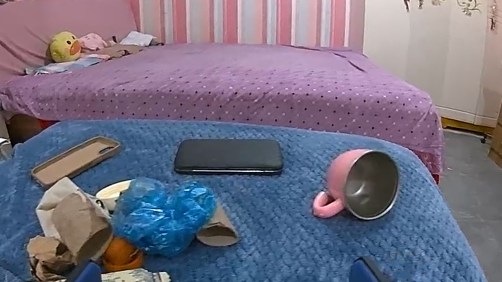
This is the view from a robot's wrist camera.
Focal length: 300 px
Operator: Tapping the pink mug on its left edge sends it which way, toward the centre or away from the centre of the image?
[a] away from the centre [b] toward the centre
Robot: a
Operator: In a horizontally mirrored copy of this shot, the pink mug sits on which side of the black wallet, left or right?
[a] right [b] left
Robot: b
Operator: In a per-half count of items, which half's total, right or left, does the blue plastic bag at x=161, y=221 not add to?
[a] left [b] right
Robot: b
